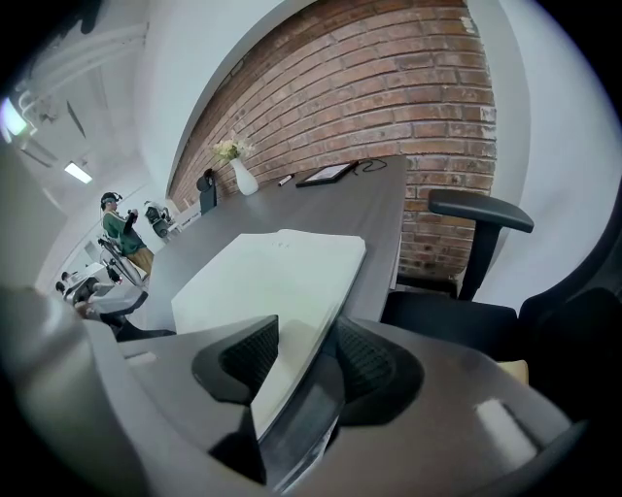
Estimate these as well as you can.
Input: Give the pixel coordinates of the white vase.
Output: [243, 176]
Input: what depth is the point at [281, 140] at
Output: 65.0 cm
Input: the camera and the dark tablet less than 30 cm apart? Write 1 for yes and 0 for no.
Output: 0
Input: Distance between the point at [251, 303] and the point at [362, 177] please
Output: 39.8 cm
